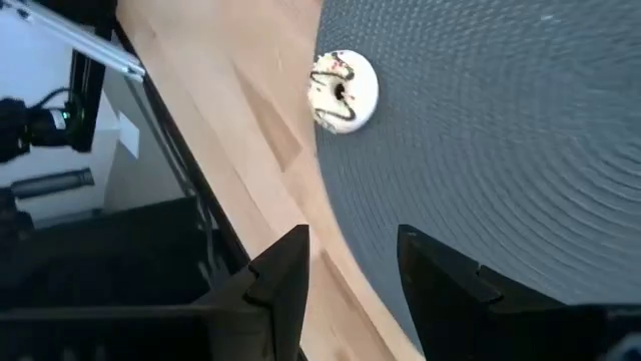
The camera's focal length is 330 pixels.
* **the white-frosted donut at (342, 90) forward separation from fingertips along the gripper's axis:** 11.6 centimeters
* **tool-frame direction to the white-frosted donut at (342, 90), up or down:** up
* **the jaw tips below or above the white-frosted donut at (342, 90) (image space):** below
